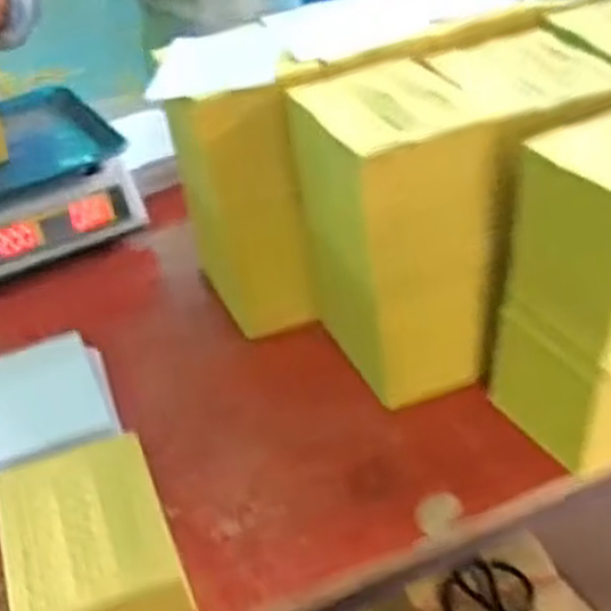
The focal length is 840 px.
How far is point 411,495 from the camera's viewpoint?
0.659 m

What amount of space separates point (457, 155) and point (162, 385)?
35.1 centimetres

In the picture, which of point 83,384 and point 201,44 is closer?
point 83,384

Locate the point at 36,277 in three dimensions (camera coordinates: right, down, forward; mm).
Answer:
(-310, -28, 1004)

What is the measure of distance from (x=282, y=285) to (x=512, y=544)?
42.1 centimetres

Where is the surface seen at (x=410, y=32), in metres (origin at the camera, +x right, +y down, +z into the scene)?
(0.093, -0.234, 0.792)

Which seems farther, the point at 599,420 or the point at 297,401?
the point at 297,401

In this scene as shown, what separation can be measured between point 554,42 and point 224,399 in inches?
16.62

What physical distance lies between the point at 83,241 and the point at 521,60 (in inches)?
20.03

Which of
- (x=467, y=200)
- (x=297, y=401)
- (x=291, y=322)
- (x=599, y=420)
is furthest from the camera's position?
(x=291, y=322)

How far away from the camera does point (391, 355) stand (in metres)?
0.702

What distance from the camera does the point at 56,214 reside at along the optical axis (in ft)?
3.169

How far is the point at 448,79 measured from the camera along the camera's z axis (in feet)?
2.393

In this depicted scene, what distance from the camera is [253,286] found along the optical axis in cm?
83.0

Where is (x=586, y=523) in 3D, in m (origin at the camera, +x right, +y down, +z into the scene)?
(0.405, 0.313, 1.167)

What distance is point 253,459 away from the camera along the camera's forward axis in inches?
27.94

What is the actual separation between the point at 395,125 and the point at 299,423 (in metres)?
0.259

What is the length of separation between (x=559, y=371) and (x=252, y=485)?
26.1 centimetres

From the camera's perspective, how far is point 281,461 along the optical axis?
27.70 inches

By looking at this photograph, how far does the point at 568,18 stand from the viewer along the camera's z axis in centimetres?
79.4

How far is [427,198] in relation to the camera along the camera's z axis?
0.668 meters

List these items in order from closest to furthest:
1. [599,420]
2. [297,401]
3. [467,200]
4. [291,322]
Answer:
[599,420] → [467,200] → [297,401] → [291,322]

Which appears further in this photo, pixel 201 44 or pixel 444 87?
pixel 201 44
